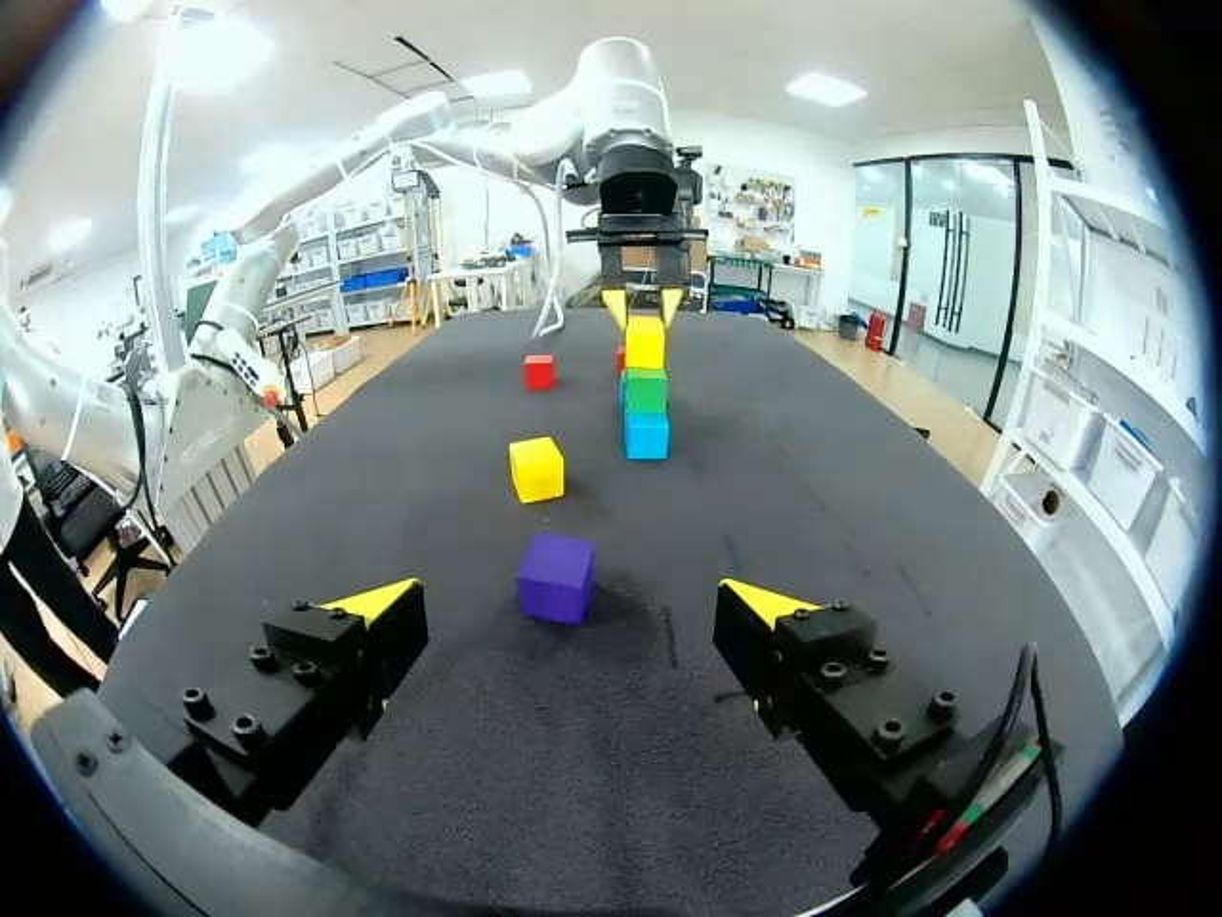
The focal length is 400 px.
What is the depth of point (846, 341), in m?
3.89
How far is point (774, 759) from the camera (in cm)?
10.9
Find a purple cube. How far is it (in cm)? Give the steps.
Pixel: (552, 577)
Opposite edges: (520, 572), (592, 584)
Apparent size = √((592 − 520)² + (584 − 572)²) = 73 px
True size ≈ 3.2 cm
Distance = focal length × true size / apparent size = 400 × 3.2 / 73 = 17.5 cm
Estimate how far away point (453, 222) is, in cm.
403.0
